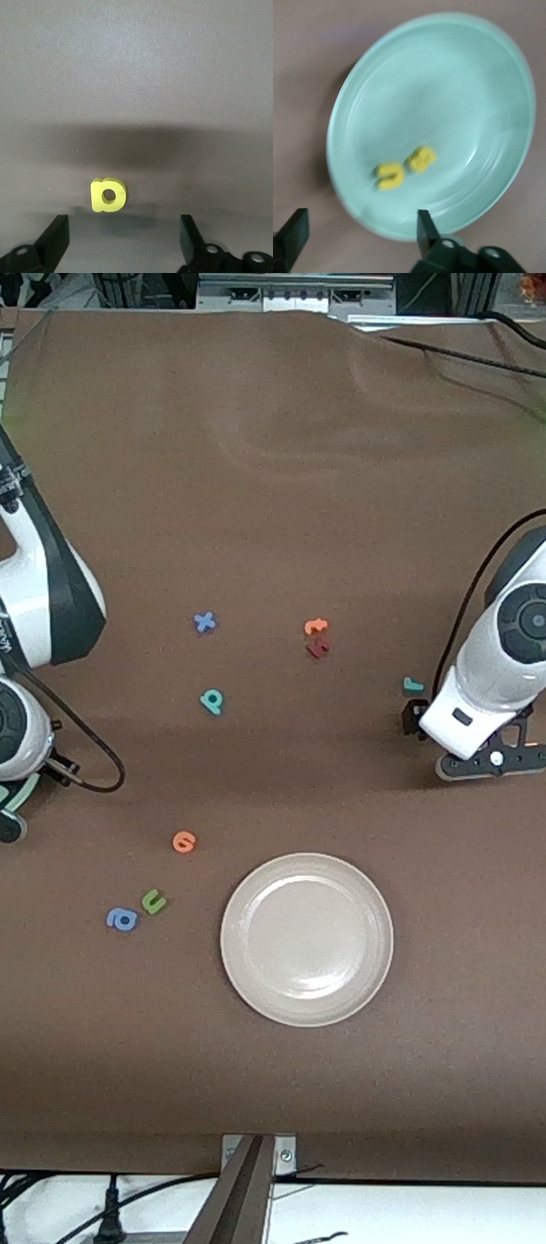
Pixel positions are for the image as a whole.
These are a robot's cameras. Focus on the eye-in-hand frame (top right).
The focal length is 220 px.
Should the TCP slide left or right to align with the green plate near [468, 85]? right
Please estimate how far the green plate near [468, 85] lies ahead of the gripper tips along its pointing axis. 0.056 metres
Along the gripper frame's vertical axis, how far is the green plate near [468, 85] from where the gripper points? 0.103 metres up
